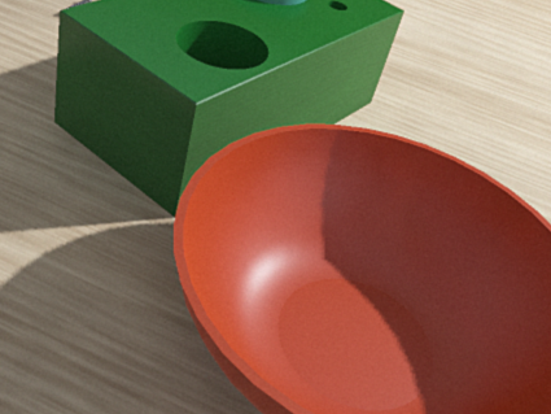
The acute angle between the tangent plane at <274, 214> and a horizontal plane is 47 deg.
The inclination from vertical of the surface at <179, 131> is 0 deg.
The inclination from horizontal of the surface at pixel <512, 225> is 72 deg.
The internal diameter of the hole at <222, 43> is 39 millimetres.
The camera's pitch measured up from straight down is 50 deg.
